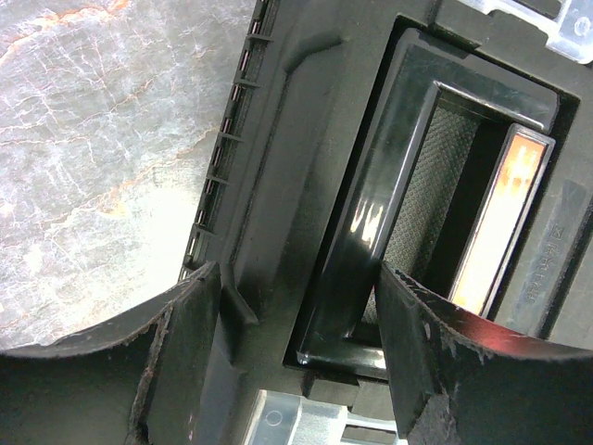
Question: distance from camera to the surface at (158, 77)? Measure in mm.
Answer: That's 292 millimeters.

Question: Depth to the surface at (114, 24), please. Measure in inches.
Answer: 11.0 inches.

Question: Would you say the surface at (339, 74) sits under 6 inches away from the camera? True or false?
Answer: true

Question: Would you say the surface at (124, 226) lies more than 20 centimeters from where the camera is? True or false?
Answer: true

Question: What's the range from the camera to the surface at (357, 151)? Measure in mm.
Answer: Roughly 130 millimeters from the viewpoint.

